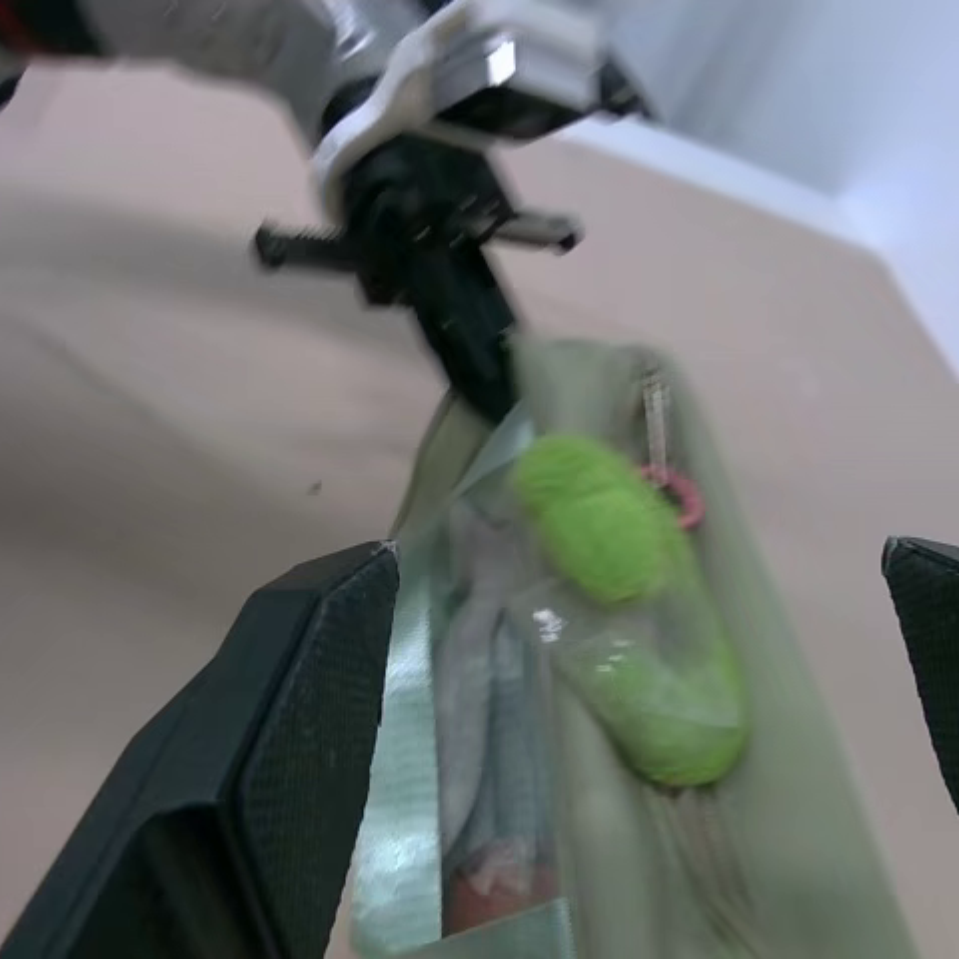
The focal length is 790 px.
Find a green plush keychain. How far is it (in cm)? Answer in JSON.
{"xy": [660, 678], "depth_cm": 18.9}
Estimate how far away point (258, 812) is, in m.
0.061
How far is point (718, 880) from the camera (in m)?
0.175
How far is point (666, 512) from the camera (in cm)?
21.2
